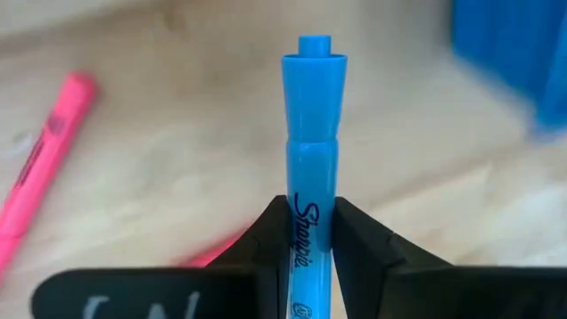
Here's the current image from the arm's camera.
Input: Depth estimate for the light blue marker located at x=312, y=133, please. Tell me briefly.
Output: The camera is separated from the light blue marker located at x=312, y=133 by 80 mm.
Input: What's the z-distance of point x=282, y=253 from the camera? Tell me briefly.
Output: Along the camera's viewing axis, point x=282, y=253 is 65 mm out.
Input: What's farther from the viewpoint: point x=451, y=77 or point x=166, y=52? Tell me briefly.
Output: Between point x=166, y=52 and point x=451, y=77, the one that lies farther from the camera is point x=451, y=77.
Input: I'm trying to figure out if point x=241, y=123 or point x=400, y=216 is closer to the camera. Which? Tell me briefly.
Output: Comparing point x=241, y=123 and point x=400, y=216, the smaller distance from the camera belongs to point x=241, y=123.
